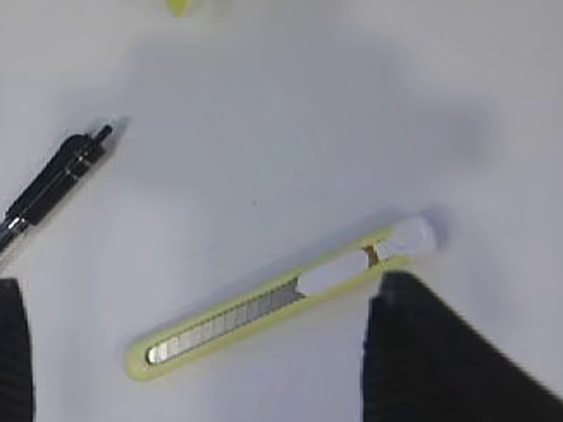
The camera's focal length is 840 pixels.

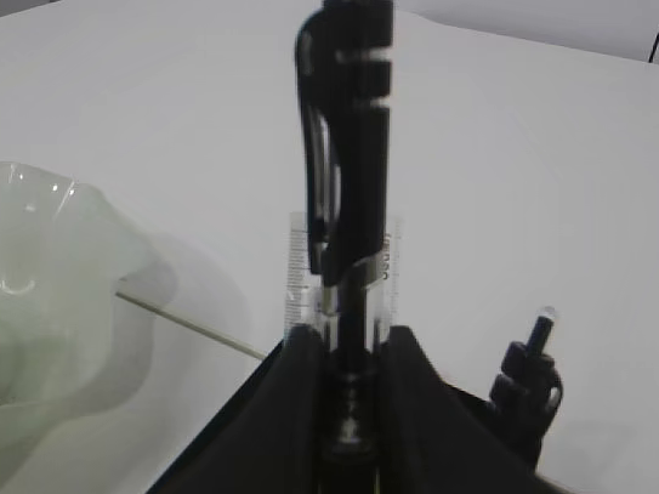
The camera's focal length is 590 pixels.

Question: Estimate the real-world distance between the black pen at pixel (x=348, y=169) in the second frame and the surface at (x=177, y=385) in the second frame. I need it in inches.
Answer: 8.7in

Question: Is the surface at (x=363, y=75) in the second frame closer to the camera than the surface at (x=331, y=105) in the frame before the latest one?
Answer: Yes

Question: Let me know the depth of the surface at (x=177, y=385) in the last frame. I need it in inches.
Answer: 11.4in

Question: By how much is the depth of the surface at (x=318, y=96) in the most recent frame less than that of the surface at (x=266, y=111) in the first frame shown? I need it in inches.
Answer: 9.7in

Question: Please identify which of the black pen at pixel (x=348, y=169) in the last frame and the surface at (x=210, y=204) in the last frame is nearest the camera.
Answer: The black pen at pixel (x=348, y=169) in the last frame

